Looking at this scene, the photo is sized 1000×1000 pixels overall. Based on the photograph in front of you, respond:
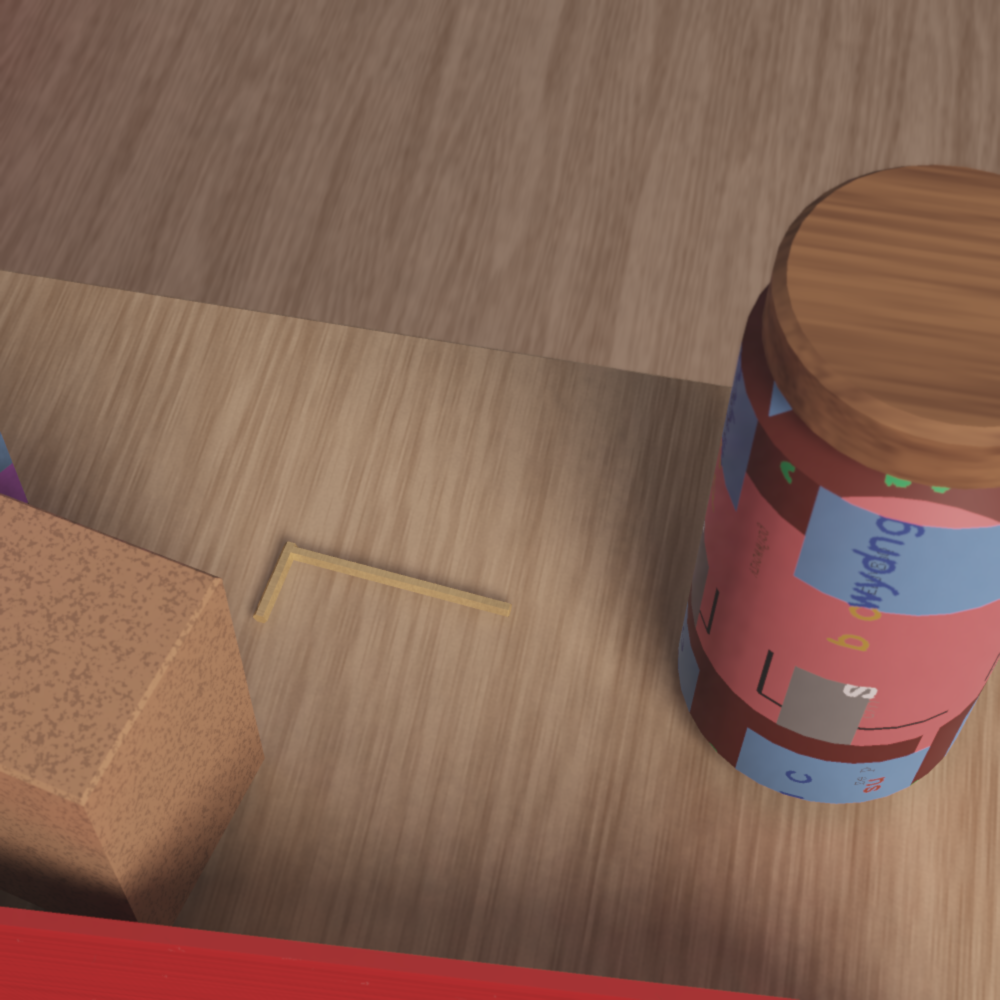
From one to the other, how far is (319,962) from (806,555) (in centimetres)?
10.6

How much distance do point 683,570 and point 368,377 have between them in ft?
0.300

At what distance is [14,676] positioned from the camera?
0.282 m

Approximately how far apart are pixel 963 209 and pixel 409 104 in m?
1.491

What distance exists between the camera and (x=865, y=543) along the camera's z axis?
267 millimetres

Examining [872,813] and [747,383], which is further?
[872,813]

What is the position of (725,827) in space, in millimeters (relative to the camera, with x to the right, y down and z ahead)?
(46, 67, 347)

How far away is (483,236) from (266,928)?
131.8 centimetres

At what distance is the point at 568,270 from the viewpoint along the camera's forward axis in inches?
62.45

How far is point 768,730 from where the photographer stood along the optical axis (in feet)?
1.076

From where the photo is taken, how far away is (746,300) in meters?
1.568

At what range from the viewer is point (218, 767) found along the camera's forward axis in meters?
0.327

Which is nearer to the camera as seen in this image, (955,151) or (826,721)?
(826,721)

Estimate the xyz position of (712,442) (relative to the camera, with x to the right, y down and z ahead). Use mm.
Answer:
(50, -14, 402)

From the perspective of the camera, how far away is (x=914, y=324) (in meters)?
0.255

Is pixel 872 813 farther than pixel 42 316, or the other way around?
pixel 42 316

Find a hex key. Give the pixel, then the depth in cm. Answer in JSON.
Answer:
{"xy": [368, 574], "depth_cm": 37.7}

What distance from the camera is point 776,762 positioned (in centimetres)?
33.6
